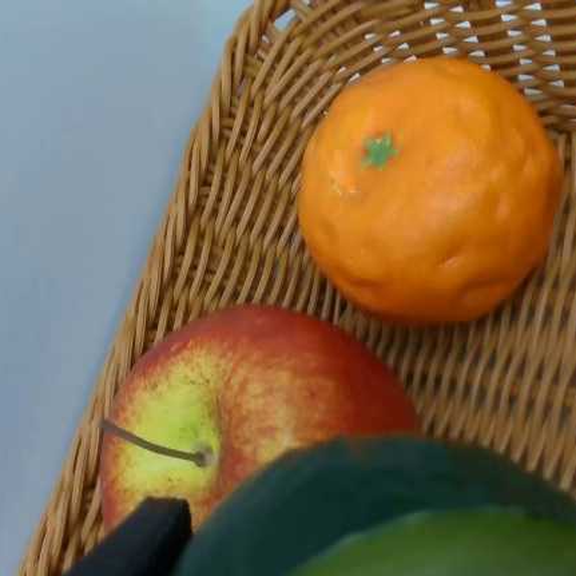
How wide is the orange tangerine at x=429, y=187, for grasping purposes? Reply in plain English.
I'd estimate 6.3 cm.
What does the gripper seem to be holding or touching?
Apparently a rounded dark green object with a lighter green part
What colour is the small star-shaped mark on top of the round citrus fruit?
Green
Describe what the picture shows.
A red and yellow apple and an orange citrus fruit sit in a brown wicker basket, with a blurry dark green object close to the camera at the bottom.
